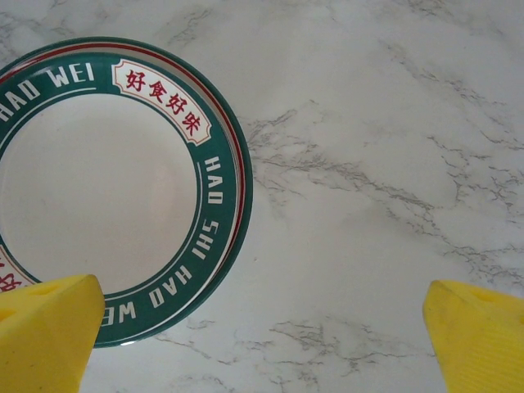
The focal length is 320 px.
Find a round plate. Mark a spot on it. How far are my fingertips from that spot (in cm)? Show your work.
Where the fingertips would meet: pixel (264, 295), depth ≈ 9.5 cm
Round plate: pixel (126, 183), depth ≈ 21.2 cm
Forward = object depth - fingertip depth = 21.2 - 9.5 = 11.7 cm
Right of the fingertips ≈ -9.0 cm
Down from the fingertips ≈ -3.7 cm
Straight-line distance = √(forward² + right² + down²) = √(11.7² + (-9.0)² + (-3.7)²) = 15.2 cm
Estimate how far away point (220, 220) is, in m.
0.200
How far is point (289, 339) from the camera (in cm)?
22.9
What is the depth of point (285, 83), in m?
0.243
